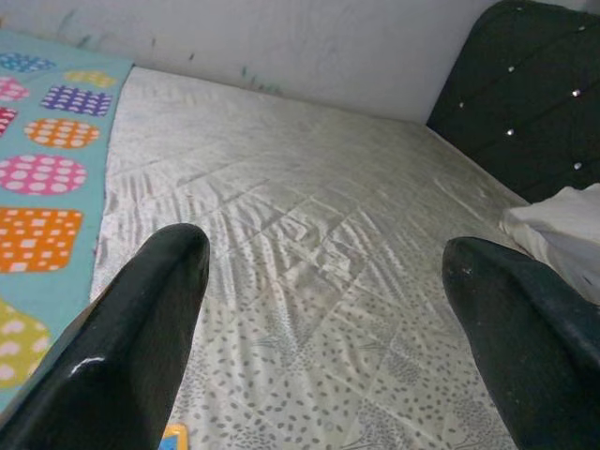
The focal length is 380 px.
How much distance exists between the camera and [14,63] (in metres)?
0.892

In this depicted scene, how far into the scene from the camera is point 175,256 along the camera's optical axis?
81 mm

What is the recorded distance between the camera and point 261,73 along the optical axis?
131.6cm

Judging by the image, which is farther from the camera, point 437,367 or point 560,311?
point 437,367

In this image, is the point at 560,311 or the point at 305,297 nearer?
the point at 560,311

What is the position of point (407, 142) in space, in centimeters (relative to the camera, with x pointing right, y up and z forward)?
(37.0, 29.2, 136.5)

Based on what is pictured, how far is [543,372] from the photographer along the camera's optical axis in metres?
0.065

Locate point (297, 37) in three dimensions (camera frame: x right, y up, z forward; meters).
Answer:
(-0.021, 0.630, 1.287)

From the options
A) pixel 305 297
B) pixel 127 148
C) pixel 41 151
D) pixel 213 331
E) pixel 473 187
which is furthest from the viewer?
pixel 473 187

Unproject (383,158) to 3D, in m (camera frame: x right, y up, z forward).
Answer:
(0.241, 0.198, 1.154)

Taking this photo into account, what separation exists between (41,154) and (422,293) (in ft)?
2.284

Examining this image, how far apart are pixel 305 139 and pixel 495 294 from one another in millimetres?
1042

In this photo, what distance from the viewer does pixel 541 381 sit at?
0.066m

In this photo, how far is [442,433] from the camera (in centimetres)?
43.9

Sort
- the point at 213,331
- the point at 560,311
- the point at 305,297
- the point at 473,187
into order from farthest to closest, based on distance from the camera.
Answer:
the point at 473,187 → the point at 305,297 → the point at 213,331 → the point at 560,311

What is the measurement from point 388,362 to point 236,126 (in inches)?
28.94

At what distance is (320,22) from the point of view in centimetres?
128.0

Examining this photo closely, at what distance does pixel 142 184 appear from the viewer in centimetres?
67.4

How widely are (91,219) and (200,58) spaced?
85.6cm

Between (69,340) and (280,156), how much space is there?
897 millimetres

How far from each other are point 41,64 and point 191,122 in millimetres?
394

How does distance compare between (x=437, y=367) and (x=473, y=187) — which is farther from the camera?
(x=473, y=187)

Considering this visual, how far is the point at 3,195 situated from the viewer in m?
0.549
